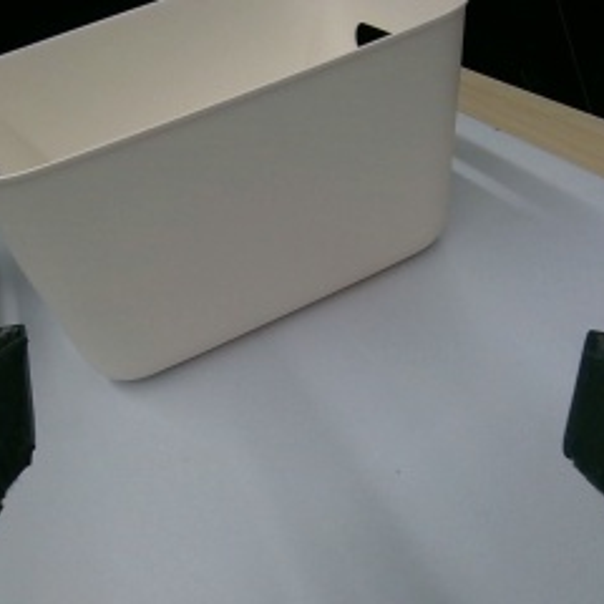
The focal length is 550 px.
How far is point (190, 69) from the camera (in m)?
0.384
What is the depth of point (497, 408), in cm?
25.9
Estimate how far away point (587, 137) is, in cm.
41.8
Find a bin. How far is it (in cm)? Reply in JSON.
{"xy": [202, 144], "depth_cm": 23.1}
